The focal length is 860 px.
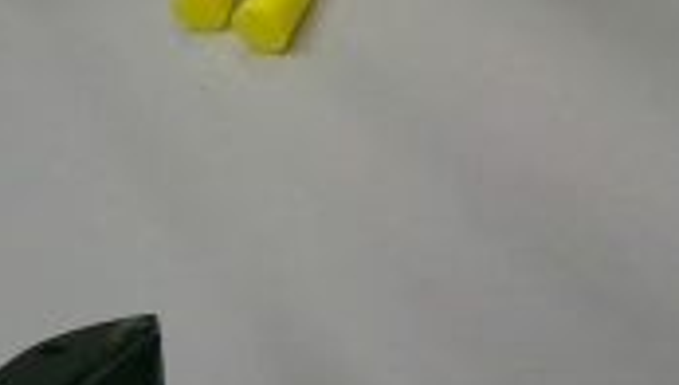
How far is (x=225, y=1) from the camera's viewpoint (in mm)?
215

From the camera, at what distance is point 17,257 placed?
18.4 cm

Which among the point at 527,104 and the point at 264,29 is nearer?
the point at 527,104

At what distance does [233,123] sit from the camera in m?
0.195

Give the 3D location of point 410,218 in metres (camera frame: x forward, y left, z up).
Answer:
(0.167, -0.014, -0.005)

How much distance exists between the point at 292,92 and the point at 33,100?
0.061 meters

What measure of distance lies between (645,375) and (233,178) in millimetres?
93

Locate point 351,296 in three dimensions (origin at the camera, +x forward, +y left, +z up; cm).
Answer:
(15.8, -0.3, -1.9)

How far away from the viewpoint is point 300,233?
0.171 metres

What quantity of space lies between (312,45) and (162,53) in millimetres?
36

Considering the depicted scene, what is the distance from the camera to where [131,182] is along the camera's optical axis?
19.0 cm

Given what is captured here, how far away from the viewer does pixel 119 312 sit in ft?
0.553

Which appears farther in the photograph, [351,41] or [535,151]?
[351,41]

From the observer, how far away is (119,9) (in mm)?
231

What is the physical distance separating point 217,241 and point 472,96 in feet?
0.201

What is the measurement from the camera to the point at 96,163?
0.644 feet

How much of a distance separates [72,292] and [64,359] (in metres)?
0.097

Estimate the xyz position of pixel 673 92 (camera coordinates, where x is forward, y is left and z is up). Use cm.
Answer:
(17.3, -7.0, 2.1)

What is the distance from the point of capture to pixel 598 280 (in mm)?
148

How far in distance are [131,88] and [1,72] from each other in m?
0.036
